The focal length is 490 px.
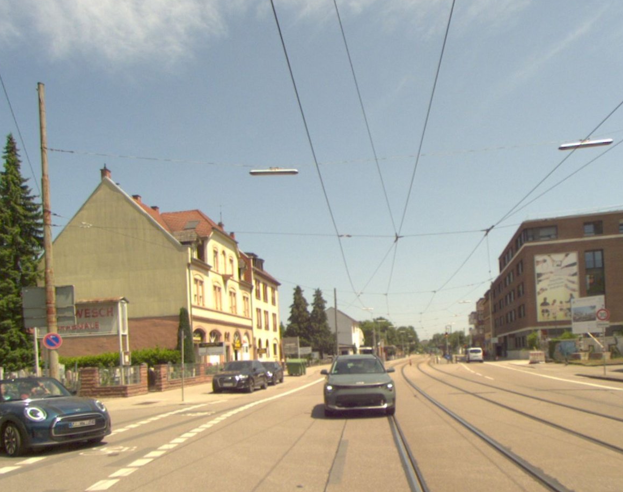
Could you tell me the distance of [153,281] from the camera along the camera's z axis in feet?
127

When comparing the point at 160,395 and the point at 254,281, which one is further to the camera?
the point at 254,281

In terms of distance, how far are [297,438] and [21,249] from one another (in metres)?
37.8

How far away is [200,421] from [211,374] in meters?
19.3

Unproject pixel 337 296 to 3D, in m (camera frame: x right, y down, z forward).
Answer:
(4.38, 8.17, 77.35)

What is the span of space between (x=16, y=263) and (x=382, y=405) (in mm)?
37216

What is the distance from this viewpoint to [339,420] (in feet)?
38.4

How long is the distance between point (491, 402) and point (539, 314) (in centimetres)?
5094

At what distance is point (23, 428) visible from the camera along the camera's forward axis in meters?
8.21

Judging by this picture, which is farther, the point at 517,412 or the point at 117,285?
the point at 117,285

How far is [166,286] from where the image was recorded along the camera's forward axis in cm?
3835

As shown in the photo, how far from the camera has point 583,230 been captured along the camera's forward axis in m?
59.1

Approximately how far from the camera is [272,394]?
23.1 m

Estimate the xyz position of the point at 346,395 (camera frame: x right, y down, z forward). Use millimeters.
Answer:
(935, 3824, 12102)

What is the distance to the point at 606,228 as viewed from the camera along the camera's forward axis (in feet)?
192

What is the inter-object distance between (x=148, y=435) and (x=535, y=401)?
10.5m

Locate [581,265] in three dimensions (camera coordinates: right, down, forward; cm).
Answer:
(3311, 232, 5842)

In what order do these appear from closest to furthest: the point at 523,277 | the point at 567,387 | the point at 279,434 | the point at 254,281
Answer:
the point at 279,434, the point at 567,387, the point at 254,281, the point at 523,277

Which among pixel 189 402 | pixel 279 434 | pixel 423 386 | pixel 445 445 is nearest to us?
pixel 445 445

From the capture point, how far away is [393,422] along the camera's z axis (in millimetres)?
10976

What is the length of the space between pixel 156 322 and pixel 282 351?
28.0m

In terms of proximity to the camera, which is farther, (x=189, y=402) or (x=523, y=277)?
(x=523, y=277)

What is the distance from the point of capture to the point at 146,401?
20535 millimetres
